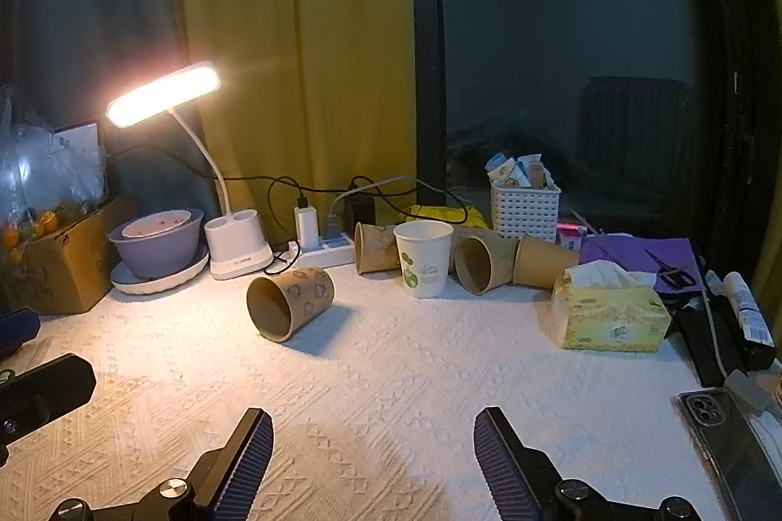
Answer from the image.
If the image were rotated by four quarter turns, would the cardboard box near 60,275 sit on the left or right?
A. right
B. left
B
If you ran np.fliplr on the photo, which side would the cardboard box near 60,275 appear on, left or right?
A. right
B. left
A
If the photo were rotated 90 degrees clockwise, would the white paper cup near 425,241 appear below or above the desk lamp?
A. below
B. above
A
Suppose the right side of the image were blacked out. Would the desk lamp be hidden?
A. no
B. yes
A
